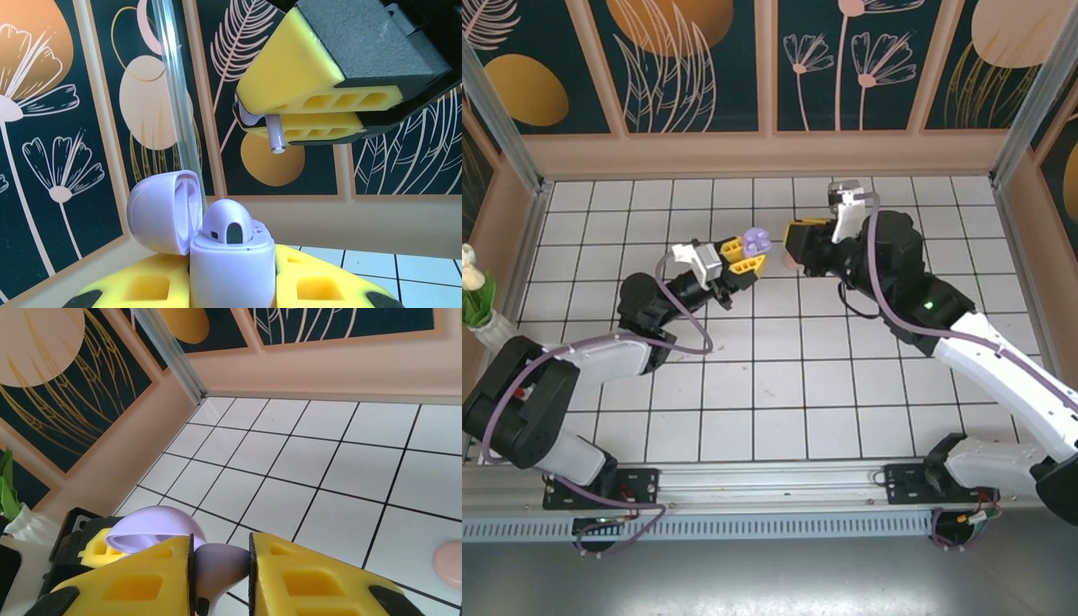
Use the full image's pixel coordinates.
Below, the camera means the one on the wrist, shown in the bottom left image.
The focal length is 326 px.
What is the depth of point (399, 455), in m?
0.482
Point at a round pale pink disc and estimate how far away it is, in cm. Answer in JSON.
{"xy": [458, 563], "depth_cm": 34.0}
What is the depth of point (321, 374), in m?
0.651
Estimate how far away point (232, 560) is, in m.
0.091
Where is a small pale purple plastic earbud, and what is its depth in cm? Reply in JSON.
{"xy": [220, 565], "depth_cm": 9.0}
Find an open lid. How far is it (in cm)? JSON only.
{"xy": [154, 530], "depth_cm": 13.7}
